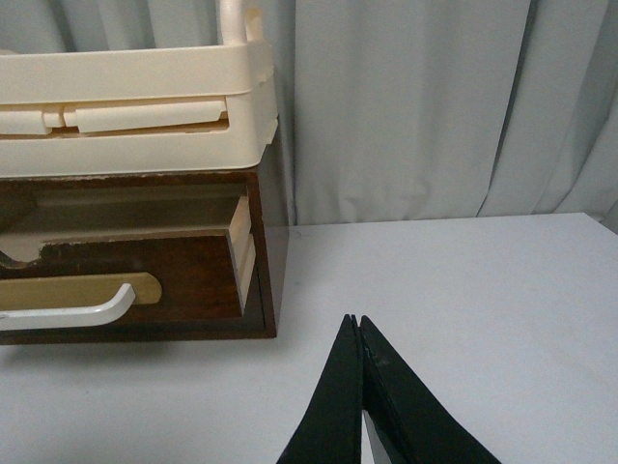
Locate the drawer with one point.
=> (182, 275)
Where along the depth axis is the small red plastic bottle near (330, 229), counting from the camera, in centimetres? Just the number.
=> Small red plastic bottle not found
